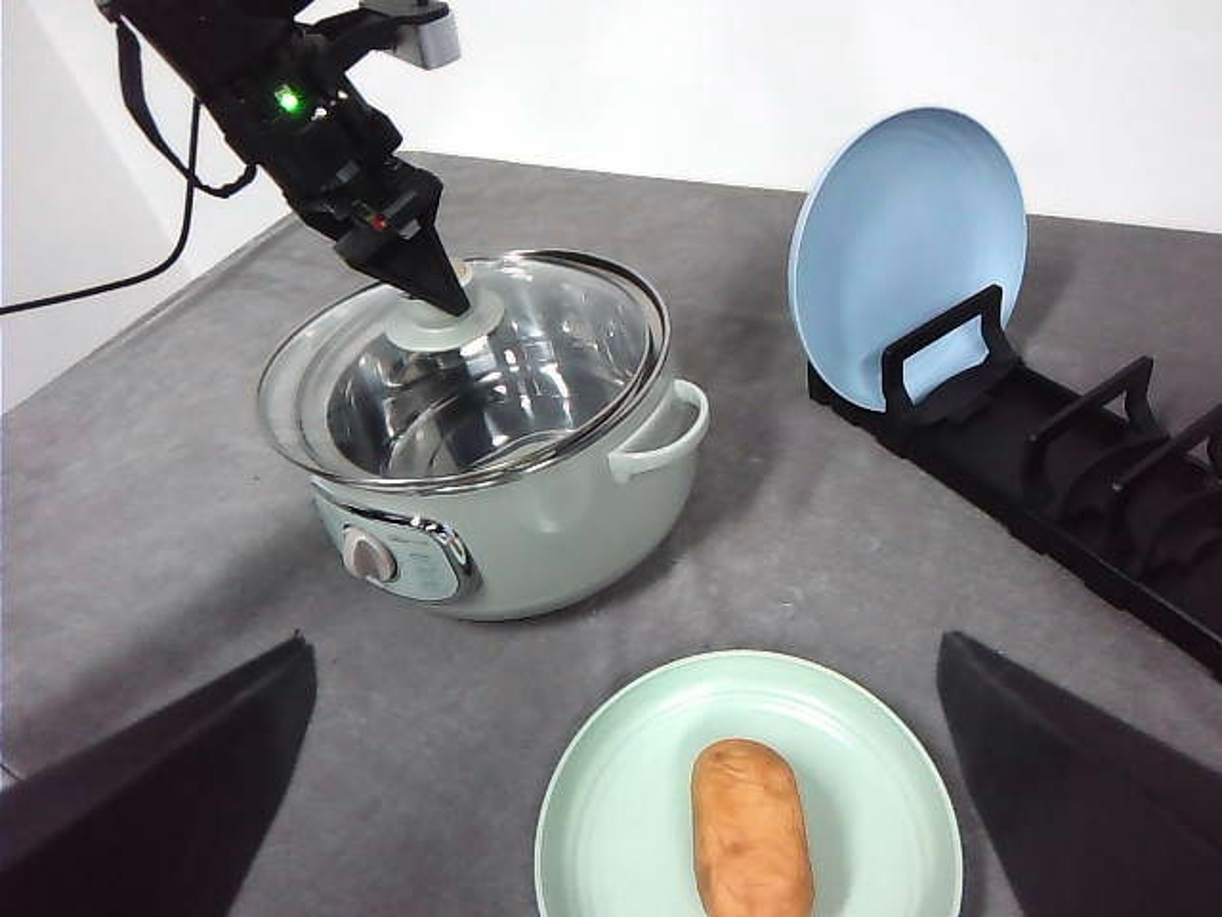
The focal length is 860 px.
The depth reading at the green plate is 0.452 meters.
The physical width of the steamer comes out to 0.232 meters.
